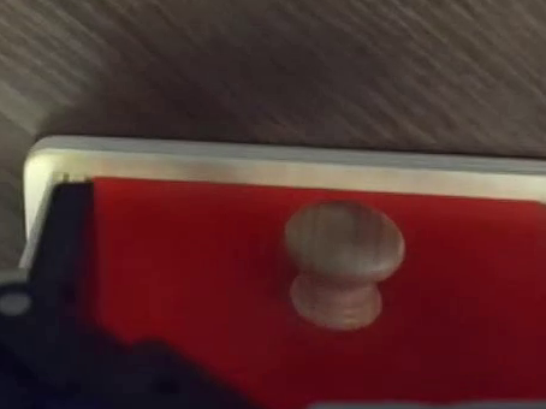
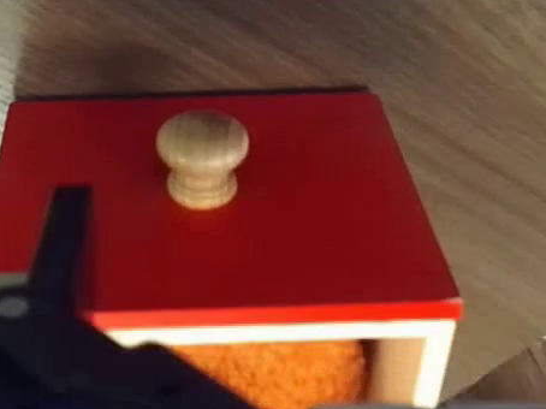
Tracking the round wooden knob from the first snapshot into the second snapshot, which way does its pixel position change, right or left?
left
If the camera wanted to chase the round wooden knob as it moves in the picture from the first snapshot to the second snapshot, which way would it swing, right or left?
left
